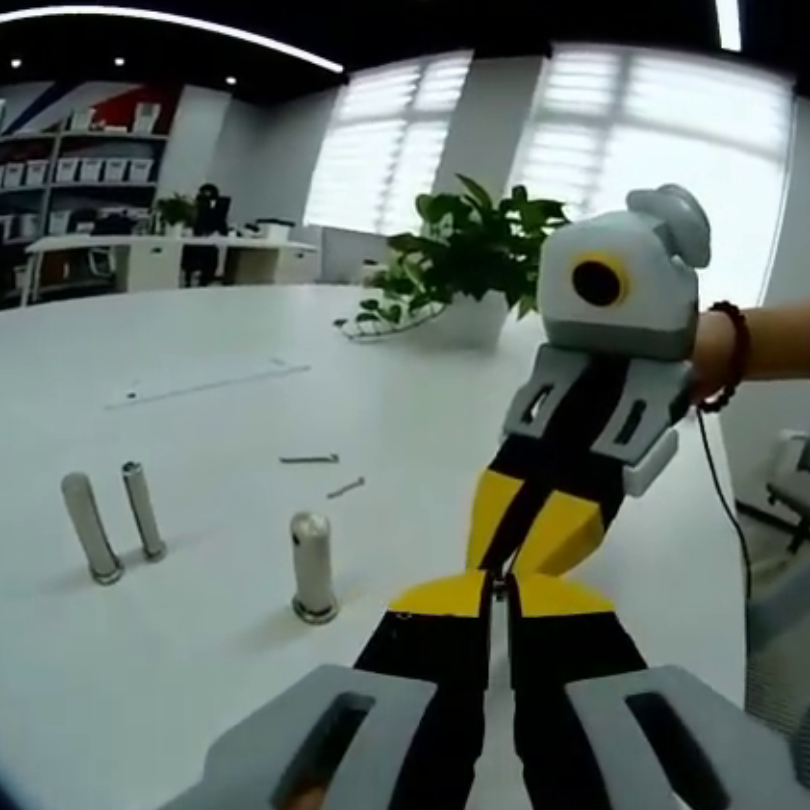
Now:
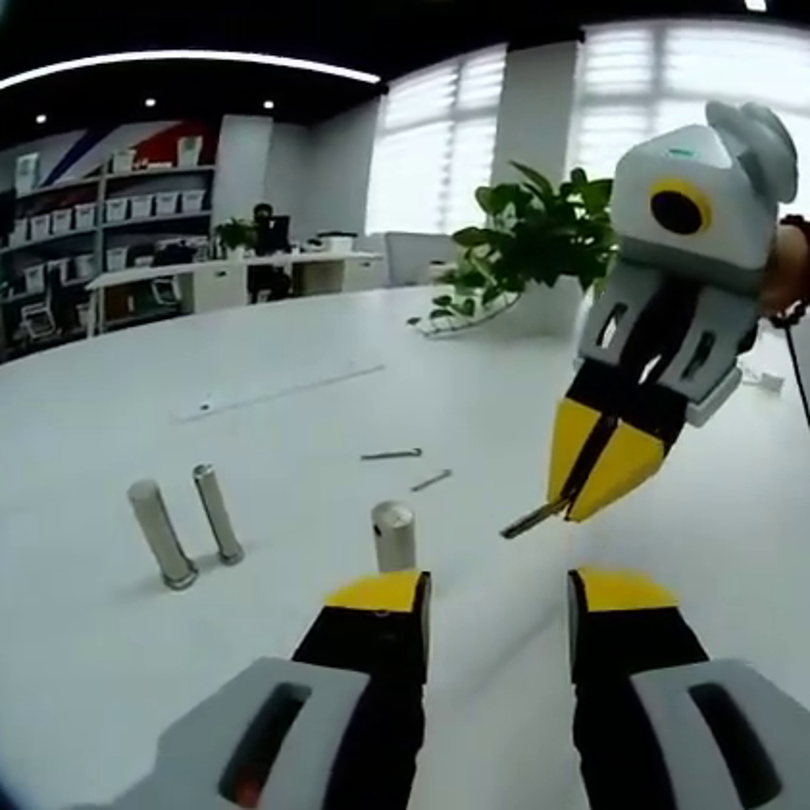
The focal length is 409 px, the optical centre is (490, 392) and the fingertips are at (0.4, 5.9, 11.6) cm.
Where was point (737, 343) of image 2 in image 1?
[668, 406]
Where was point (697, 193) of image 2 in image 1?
[617, 263]
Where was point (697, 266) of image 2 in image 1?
[621, 338]
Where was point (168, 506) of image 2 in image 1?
[97, 501]
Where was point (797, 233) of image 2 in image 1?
[724, 319]
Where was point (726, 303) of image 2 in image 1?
[654, 371]
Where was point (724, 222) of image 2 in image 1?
[642, 290]
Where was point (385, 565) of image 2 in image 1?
[301, 574]
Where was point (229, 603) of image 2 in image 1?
[155, 600]
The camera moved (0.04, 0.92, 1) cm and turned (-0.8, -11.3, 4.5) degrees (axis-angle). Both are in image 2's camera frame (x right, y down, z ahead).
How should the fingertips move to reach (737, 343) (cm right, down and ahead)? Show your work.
Same point in image 1: (668, 406)
Lens distortion: too large to triangulate
Depth ~ 15.1 cm
Right of the camera ~ 10.6 cm
Down from the camera ~ -2.1 cm
From the fingertips = (right, down, depth) - fingertips = (10.6, -2.1, 15.1) - (0.4, 5.9, 11.6) = (10.2, -8.0, 3.5) cm
Would closing now pinch that exact spot? no
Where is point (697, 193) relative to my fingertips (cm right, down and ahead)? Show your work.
Same point in image 1: (617, 263)
Lens distortion: too large to triangulate
Depth ~ 12.5 cm
Right of the camera ~ 7.7 cm
Down from the camera ~ -7.4 cm
From the fingertips = (right, down, depth) - fingertips = (7.7, -7.4, 12.5) - (0.4, 5.9, 11.6) = (7.3, -13.3, 0.9) cm
Would closing now pinch that exact spot? no
